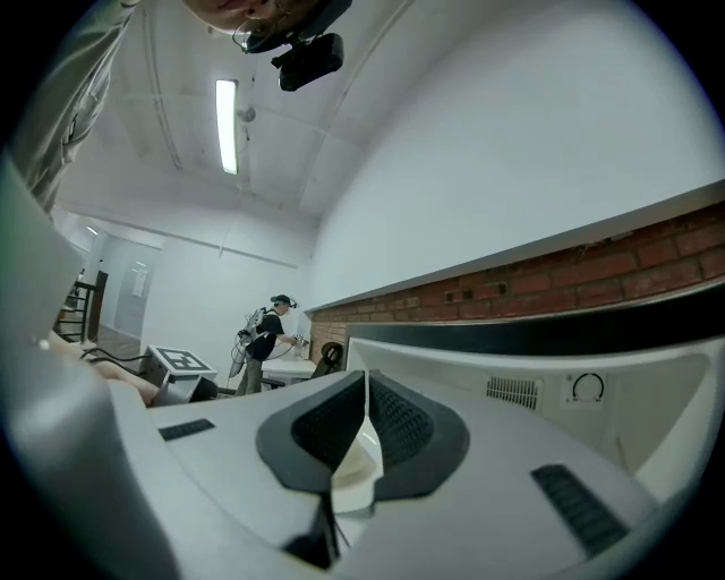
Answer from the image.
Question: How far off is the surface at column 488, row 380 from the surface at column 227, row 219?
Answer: Approx. 336.3 centimeters

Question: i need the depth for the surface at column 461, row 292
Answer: Approx. 55.0 centimeters

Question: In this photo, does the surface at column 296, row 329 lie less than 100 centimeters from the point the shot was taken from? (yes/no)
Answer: No

